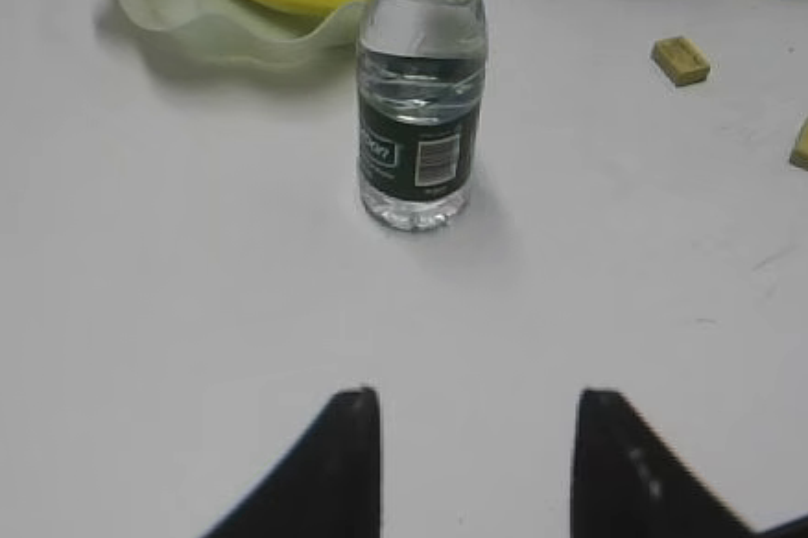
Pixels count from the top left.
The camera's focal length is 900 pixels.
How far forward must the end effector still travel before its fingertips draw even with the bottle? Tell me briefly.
27.7 centimetres in the pointing direction.
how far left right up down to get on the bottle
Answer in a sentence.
It needs 1.7 centimetres to the left and 0.8 centimetres up.
